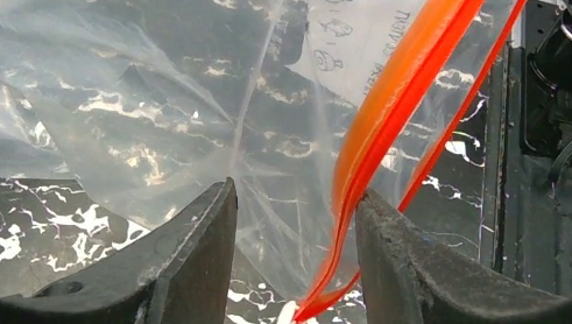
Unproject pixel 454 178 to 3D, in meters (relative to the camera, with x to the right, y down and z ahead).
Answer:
(0.134, 0.013, 0.397)

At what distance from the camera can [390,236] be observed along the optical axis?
4.09 inches

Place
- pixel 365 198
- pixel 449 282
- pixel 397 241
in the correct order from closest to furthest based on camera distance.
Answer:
pixel 449 282, pixel 397 241, pixel 365 198

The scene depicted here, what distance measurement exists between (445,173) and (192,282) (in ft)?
1.105

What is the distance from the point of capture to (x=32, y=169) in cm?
37.3

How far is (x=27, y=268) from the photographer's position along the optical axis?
1.101ft

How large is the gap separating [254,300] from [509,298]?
280 millimetres

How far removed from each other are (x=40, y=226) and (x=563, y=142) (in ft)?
1.340

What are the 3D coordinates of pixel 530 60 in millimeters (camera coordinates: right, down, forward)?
(227, -94, 455)

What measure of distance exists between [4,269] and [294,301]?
19.0cm

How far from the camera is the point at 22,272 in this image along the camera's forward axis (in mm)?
334

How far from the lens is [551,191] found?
0.398 metres

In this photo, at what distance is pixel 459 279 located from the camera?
0.082 meters

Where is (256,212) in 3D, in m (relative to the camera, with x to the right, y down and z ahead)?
(-0.021, 0.036, 0.369)

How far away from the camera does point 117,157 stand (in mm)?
379

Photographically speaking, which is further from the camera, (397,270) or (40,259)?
(40,259)

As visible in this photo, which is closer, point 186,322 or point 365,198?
point 186,322

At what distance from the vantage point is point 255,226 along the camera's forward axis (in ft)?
1.195

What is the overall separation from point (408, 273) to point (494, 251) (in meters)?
0.315

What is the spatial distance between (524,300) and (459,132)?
372 mm

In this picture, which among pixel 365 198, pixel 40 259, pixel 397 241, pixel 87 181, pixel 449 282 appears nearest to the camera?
pixel 449 282

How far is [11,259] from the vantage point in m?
0.338
